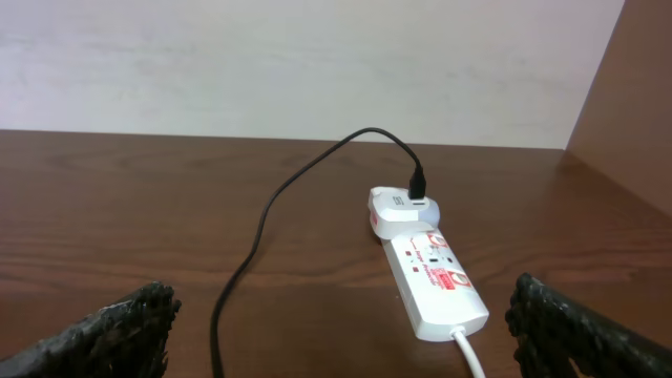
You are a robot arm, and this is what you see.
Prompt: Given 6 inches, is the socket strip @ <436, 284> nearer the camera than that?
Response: Nope.

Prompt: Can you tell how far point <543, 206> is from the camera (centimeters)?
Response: Roughly 48.5 centimeters.

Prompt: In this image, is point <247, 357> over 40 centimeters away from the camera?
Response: Nope.

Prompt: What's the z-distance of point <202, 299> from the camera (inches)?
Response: The depth is 11.8 inches.

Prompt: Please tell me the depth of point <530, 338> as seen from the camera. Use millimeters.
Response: 81 millimeters.

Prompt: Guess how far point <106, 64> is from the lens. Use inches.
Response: It's roughly 20.8 inches from the lens.

